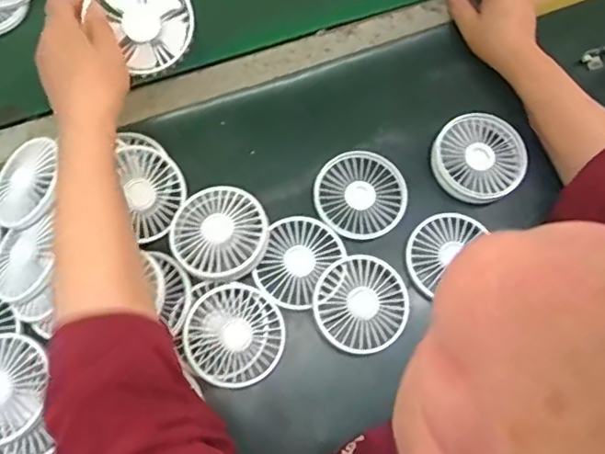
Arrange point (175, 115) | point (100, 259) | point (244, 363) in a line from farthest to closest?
point (175, 115) > point (244, 363) > point (100, 259)

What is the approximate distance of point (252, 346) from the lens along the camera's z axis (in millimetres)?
485

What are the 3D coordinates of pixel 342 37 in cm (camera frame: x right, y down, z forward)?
(4.3, -20.3, 59.1)

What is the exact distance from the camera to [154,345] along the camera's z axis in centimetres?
39.1

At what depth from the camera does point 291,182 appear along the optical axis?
1.815 ft

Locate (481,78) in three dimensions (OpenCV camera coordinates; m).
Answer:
(0.189, -0.157, 0.586)

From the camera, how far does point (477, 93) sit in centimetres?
57.9

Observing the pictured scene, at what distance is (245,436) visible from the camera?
1.599 ft

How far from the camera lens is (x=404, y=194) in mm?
545

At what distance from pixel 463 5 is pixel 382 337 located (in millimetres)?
367

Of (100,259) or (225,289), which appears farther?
(225,289)

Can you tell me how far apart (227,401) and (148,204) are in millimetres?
191

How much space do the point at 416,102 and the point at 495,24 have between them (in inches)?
4.39

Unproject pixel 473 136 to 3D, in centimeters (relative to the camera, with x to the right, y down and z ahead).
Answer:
(17.2, -9.1, 55.6)

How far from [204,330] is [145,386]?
4.67 inches

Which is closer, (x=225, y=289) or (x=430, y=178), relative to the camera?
(x=225, y=289)

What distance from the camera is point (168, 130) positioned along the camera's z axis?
54.7 cm

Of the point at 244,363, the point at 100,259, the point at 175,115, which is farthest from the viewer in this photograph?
the point at 175,115

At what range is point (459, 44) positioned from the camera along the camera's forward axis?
1.957 feet

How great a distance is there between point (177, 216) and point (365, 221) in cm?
17.8

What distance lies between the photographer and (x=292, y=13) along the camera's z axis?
0.703 m

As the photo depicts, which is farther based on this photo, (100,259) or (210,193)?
(210,193)

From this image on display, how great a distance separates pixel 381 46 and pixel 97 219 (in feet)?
1.167
